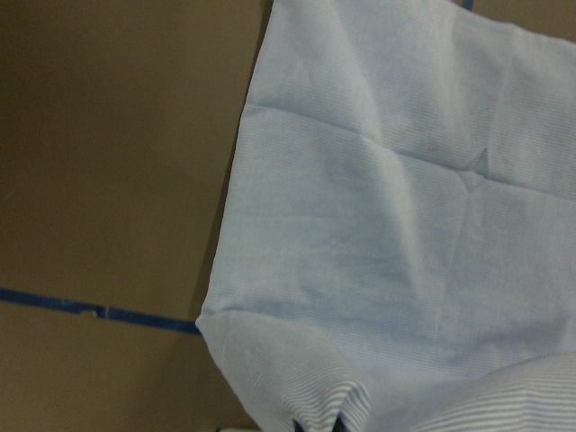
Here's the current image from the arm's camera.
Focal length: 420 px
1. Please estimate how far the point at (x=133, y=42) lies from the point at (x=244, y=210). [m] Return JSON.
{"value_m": 0.158}
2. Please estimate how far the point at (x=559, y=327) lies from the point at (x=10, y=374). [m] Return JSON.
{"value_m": 0.483}
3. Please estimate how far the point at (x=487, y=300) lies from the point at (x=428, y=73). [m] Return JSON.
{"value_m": 0.207}
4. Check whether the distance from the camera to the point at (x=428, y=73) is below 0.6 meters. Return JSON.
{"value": true}
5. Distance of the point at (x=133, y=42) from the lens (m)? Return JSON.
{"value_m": 0.329}
